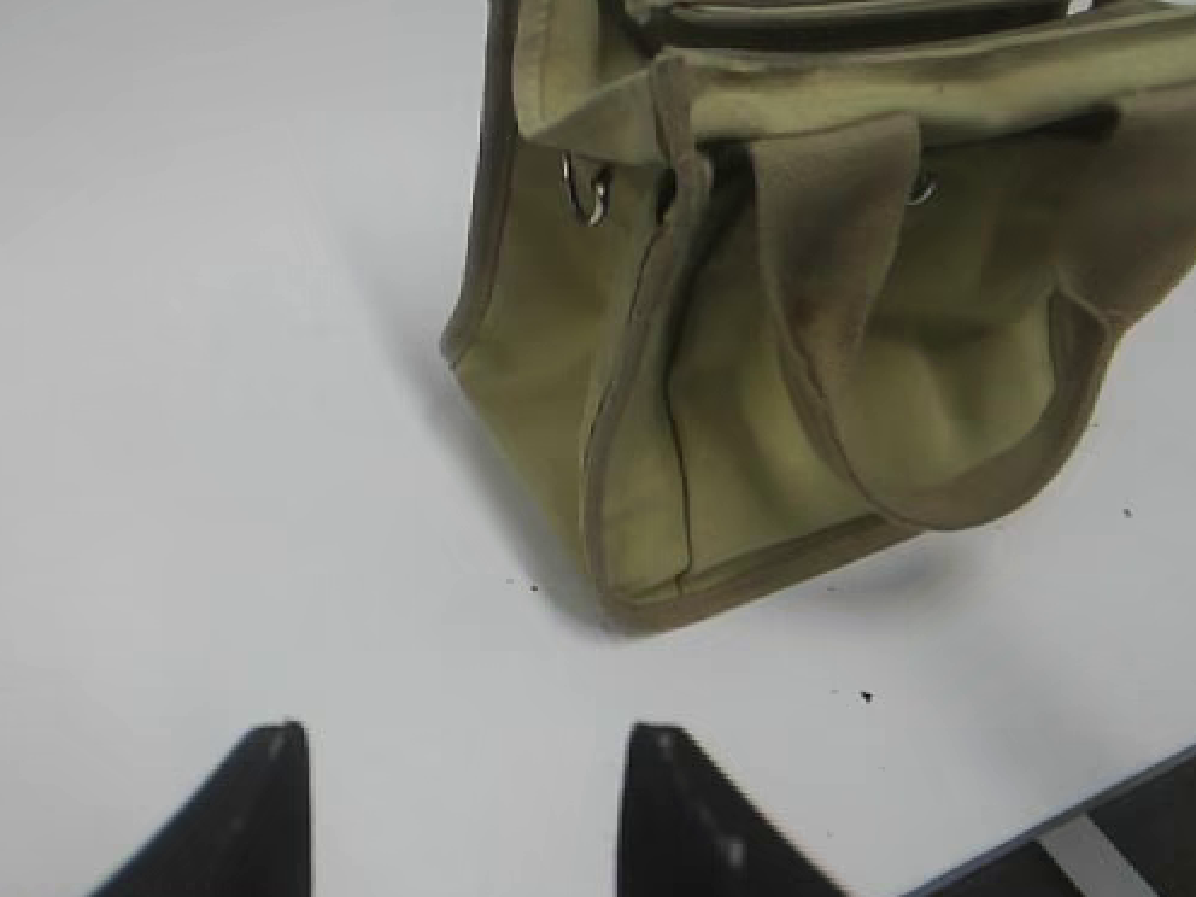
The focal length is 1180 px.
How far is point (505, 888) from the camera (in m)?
0.30
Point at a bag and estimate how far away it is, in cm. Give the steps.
Location: (755, 391)
Endpoints: (459, 295), (1165, 295)
Apparent size = 1165 − 459 = 706 px
Real size ≈ 18.7 cm
Depth = focal length × real size / apparent size = 1180 × 18.7 / 706 = 31.3 cm
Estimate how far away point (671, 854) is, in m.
0.10
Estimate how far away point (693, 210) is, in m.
0.24
